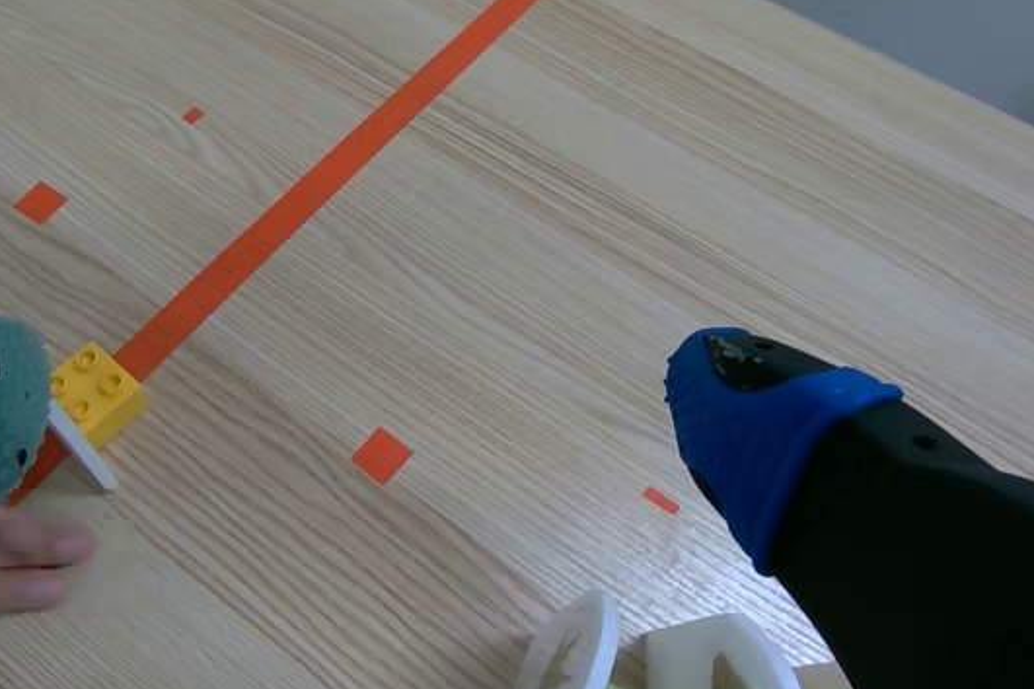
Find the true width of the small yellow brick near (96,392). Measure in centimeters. Roughly 3.7 cm
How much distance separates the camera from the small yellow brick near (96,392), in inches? Roughly 12.5 in
